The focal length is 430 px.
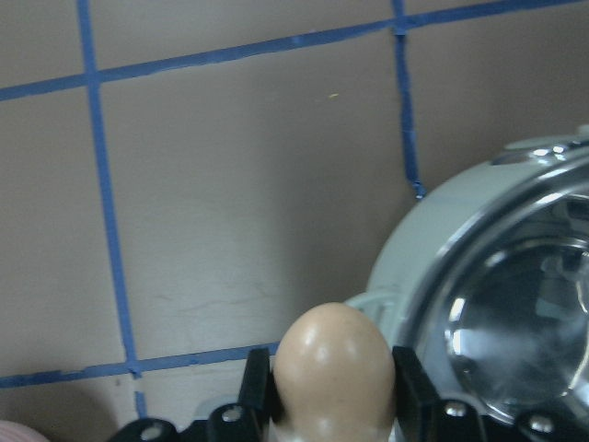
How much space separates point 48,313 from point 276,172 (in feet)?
0.73

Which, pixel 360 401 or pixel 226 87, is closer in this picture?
pixel 360 401

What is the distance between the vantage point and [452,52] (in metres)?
0.31

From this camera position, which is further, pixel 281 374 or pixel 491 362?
pixel 491 362

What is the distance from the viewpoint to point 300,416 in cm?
13.5

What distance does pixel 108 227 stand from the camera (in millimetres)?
342

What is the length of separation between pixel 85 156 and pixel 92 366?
17.2 cm

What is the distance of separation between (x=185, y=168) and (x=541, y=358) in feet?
0.94

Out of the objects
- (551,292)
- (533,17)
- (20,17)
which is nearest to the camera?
(551,292)

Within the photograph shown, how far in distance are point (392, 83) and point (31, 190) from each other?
0.980 feet

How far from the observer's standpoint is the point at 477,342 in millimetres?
283

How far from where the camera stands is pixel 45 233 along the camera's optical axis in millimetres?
347

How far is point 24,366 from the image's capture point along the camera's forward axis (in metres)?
0.36

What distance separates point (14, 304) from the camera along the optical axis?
353mm

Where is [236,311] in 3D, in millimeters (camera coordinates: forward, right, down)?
(338, -50, 73)

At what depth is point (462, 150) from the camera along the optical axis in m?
0.32

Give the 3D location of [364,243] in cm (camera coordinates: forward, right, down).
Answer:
(32.6, 5.1, 1.8)
